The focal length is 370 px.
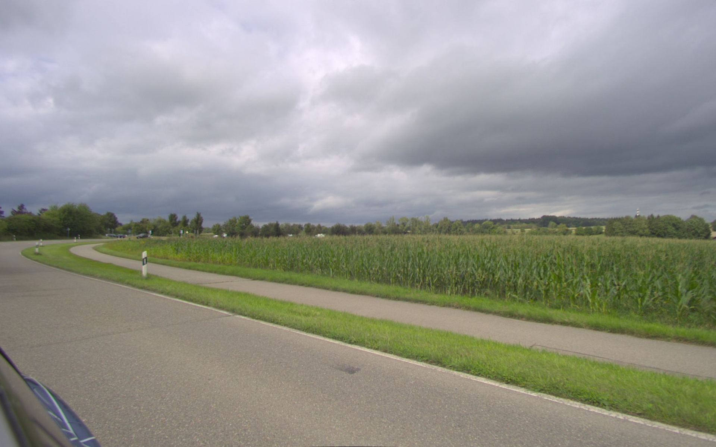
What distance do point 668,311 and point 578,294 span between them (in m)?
2.05

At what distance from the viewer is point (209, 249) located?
2627cm

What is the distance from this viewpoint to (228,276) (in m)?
18.0

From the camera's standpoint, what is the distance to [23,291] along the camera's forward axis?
415 inches

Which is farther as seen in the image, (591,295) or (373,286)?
(373,286)

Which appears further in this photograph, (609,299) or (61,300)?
(609,299)

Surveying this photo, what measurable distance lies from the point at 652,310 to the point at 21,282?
1920cm

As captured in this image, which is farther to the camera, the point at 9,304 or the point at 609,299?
the point at 609,299

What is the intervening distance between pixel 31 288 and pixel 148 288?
3.78 metres

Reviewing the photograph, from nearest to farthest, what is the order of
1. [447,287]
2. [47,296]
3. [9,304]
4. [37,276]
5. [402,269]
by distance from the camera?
[9,304]
[47,296]
[402,269]
[447,287]
[37,276]

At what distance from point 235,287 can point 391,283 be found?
599cm

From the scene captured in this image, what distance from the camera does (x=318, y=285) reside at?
46.2 ft

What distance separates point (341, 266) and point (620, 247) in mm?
17290

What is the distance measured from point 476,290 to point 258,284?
864cm

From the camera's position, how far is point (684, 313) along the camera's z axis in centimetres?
871

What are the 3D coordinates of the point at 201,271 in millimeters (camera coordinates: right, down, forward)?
(-8214, 2606, 20222)

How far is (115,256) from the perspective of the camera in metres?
34.0

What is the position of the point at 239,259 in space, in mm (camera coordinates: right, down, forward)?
(-7092, 2287, 23368)

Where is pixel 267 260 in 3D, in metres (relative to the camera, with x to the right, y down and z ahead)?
(-4.33, 1.91, 18.98)

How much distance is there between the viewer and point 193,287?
13.4 metres

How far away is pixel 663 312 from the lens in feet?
31.8

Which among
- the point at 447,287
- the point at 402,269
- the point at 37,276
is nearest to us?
the point at 402,269

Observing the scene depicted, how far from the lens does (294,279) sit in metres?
15.2
